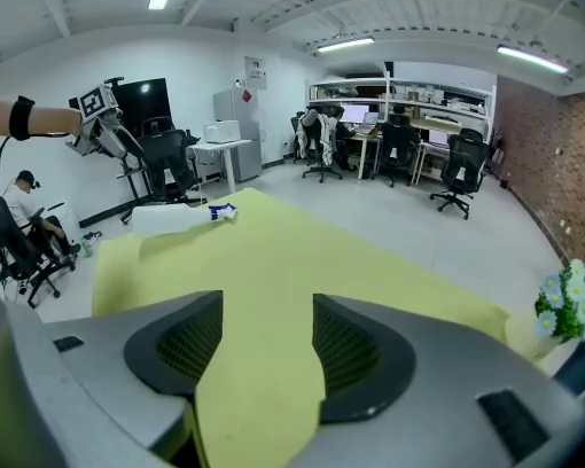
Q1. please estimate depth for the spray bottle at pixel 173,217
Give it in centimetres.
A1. ~39 centimetres

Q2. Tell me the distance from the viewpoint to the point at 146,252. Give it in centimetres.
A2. ~36 centimetres

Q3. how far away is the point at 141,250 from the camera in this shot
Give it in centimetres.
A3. ~36 centimetres

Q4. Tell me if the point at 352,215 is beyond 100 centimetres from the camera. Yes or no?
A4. yes

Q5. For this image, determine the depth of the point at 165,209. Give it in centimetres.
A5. ~38 centimetres

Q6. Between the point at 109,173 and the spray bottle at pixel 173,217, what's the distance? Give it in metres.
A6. ~2.54 metres

